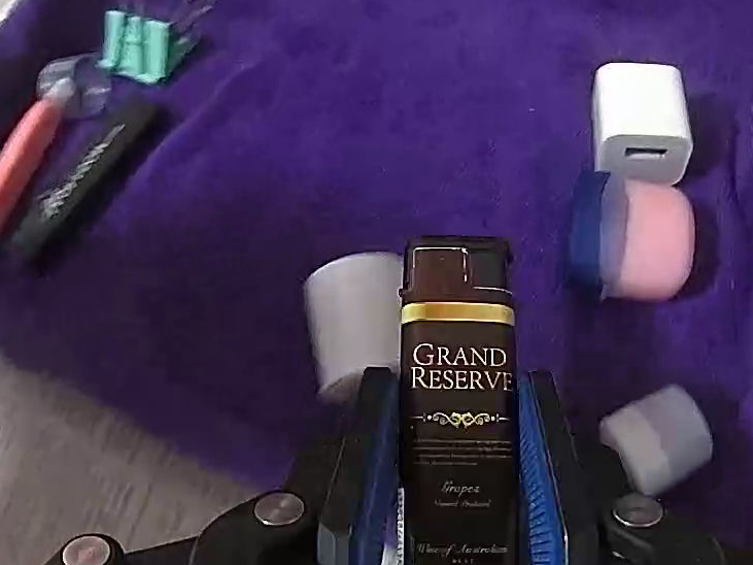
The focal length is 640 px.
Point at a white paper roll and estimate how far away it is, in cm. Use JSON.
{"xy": [351, 300], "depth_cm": 15.5}
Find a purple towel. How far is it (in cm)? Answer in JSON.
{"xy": [391, 72], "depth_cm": 22.7}
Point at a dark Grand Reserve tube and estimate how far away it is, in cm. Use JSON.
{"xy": [459, 477], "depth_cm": 11.1}
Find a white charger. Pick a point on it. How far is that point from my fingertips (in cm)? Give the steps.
Where the fingertips would meet: pixel (464, 402), depth: about 12.9 cm
White charger: pixel (643, 128), depth: about 17.4 cm
Forward = object depth - fingertip depth = 17.4 - 12.9 = 4.5 cm
Right of the fingertips: about 5.1 cm
Down from the fingertips: about -6.5 cm
Total distance = sqrt(forward^2 + right^2 + down^2) = sqrt(4.5^2 + 5.1^2 + (-6.5)^2) = 9.4 cm
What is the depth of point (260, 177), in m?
0.210
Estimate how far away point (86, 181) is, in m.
0.207
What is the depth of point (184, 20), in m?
0.258
